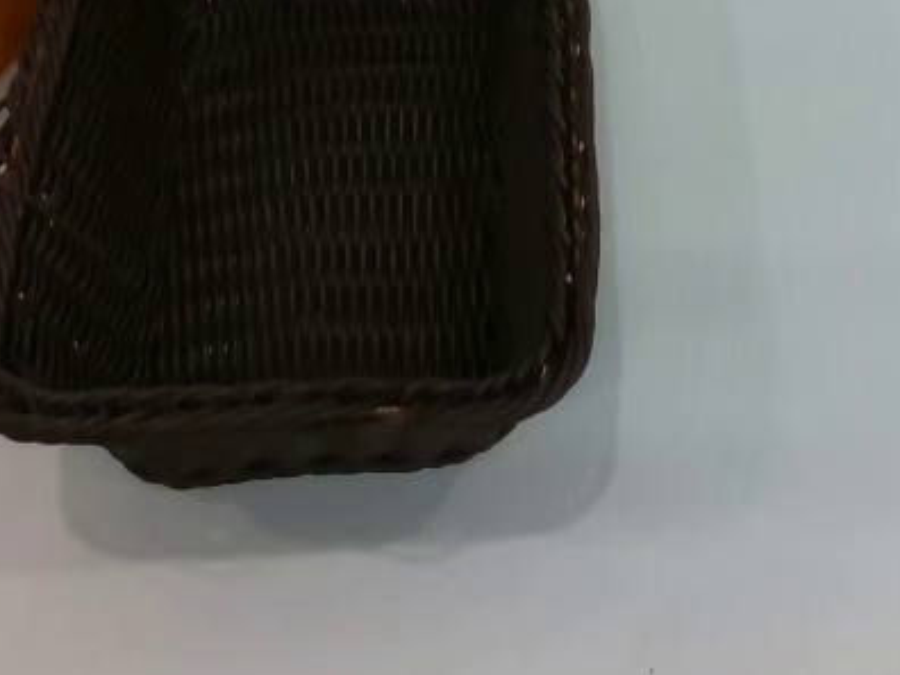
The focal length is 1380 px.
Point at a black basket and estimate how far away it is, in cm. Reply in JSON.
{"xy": [287, 114], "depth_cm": 57.9}
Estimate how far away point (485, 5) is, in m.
0.613
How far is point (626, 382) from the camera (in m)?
0.516
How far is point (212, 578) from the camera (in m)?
0.478
